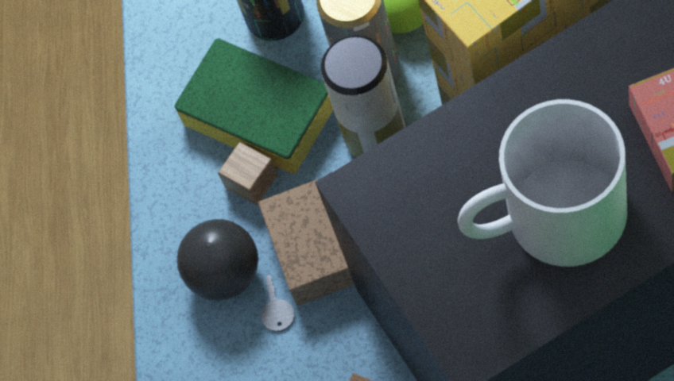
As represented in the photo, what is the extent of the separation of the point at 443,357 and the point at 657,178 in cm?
19.7

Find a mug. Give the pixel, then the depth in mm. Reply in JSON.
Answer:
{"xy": [558, 175], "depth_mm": 1362}

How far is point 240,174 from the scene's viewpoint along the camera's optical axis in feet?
5.279

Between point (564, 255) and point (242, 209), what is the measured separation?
393 millimetres

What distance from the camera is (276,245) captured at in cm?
157.3

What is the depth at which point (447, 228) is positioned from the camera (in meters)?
1.362

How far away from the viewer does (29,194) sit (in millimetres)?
2735

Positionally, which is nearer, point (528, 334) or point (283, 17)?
point (528, 334)

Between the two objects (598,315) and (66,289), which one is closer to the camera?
(598,315)

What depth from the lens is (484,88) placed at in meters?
1.403

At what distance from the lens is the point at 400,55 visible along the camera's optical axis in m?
1.670

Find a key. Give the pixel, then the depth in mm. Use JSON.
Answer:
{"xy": [276, 311], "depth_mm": 1586}

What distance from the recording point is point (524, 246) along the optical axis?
1341mm

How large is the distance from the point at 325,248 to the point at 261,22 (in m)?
0.221

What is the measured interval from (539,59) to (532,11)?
0.143 ft

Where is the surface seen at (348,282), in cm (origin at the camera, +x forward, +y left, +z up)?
(157.9, -0.9, -7.5)

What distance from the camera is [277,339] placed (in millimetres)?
1579

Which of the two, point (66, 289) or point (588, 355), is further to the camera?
point (66, 289)

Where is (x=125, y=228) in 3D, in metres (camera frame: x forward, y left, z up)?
(2.690, 0.294, -0.054)
